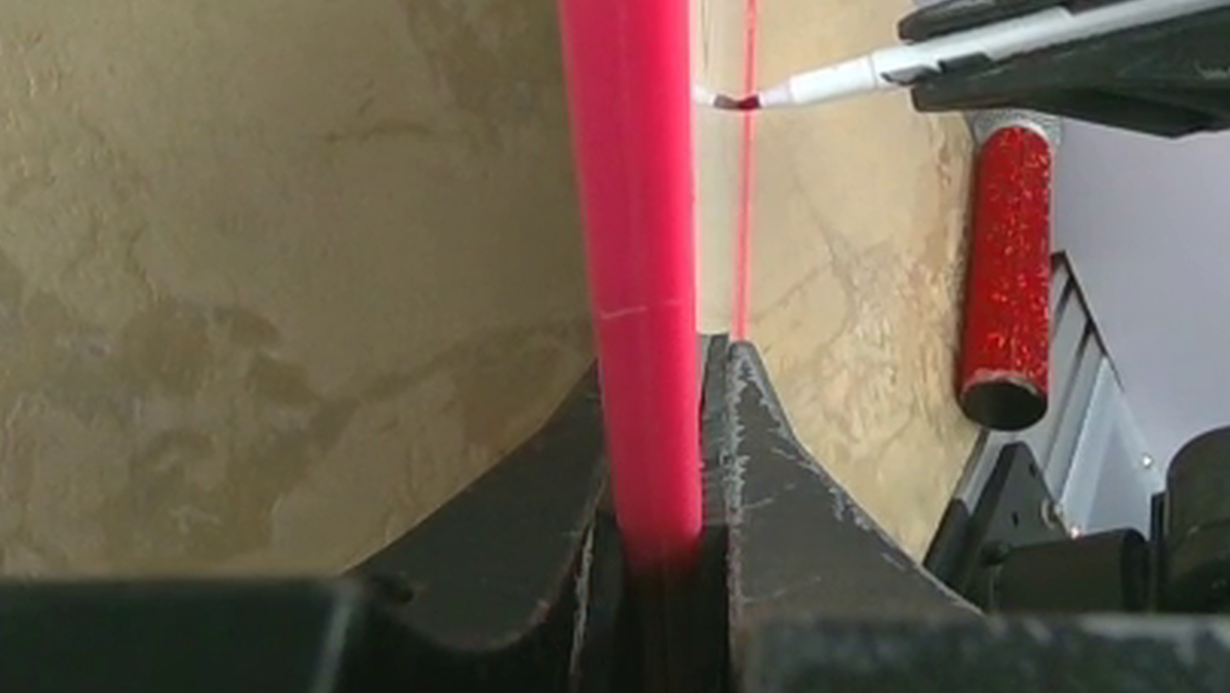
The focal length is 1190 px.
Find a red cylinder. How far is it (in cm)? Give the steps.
Location: (1003, 302)
Edge pixels: (963, 276), (1048, 279)
Span in pixels = √((1048 - 963)² + (279 - 276)²) = 85 px
True span ≈ 4.2 cm
Depth = focal length · true span / span in pixels = 1190 · 4.2 / 85 = 58.8 cm
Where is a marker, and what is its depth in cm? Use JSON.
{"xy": [1070, 31], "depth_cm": 25.2}
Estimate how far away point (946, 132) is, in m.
0.64
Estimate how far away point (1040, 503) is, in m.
0.54
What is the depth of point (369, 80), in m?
0.29
